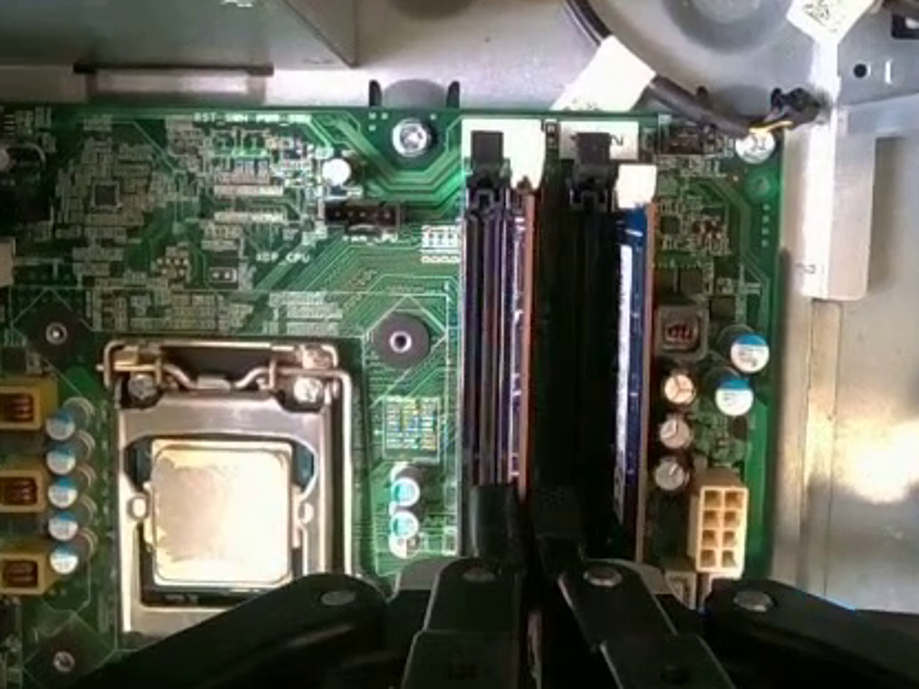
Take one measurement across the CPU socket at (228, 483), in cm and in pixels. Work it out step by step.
True size: about 5.0 cm
Edge pixels: (117, 491), (351, 475)
Size in the image = sqrt((351 - 117)^2 + (491 - 475)^2) = 235 px
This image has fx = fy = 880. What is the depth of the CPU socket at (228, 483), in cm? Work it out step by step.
Depth = focal length * true size / size in the image = 880 * 5.0 / 235 = 18.7 cm
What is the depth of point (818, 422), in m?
0.20
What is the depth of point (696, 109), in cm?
17.9
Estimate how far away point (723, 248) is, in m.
0.19
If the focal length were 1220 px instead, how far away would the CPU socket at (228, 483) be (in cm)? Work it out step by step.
Depth = focal length * true size / size in the image = 1220 * 5.0 / 235 = 26.0 cm
